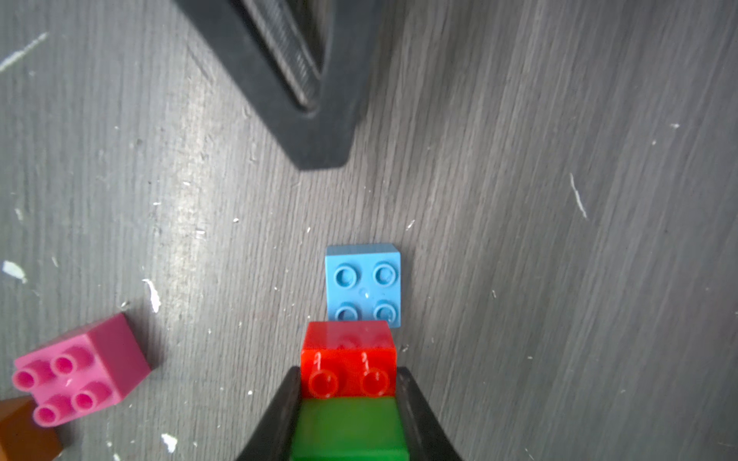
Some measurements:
For the TCP to aim directly at the light blue brick located at column 363, row 282, the required in-plane correction is 0.1 cm to the right and 2.2 cm up.
The gripper's remaining advance to be level with the light blue brick located at column 363, row 282 is 2.5 cm.
In the wrist camera view, aligning the jaws with the red brick located at column 348, row 339 takes a move of 0.4 cm to the left and 1.7 cm up.
Measured from the fingertips, the green brick located at column 349, row 427 is 2.2 cm away.
Measured from the camera, the red brick located at column 348, row 339 is 8.9 cm away.
